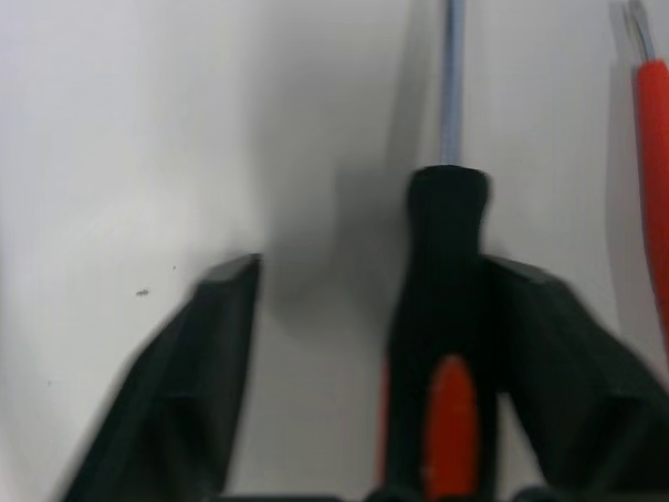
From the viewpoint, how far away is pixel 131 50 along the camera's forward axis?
0.107 meters

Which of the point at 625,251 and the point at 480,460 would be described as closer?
the point at 480,460

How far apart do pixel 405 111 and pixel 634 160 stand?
0.189ft

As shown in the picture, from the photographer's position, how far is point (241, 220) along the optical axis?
105mm

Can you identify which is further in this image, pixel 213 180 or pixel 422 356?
pixel 213 180

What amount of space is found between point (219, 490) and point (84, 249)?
0.065 metres

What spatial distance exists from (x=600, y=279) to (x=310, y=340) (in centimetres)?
7.0

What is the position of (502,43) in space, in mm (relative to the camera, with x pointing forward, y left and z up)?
(103, -40, 50)

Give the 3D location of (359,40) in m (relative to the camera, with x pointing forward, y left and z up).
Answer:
(0.107, -0.006, 0.052)

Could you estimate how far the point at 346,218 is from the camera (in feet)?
0.343

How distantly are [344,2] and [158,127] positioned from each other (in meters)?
0.056

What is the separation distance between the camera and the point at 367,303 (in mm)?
102

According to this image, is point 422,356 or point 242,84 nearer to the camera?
point 422,356

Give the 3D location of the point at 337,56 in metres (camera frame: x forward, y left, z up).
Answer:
(0.106, -0.001, 0.048)

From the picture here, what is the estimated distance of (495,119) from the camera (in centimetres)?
10.2

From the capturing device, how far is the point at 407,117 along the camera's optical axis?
106mm

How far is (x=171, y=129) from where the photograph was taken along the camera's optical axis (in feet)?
0.348

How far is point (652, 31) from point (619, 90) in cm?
1.9

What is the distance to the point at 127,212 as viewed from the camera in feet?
0.343

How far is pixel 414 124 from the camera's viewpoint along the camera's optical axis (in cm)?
10.6

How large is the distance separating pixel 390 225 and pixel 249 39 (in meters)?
0.058
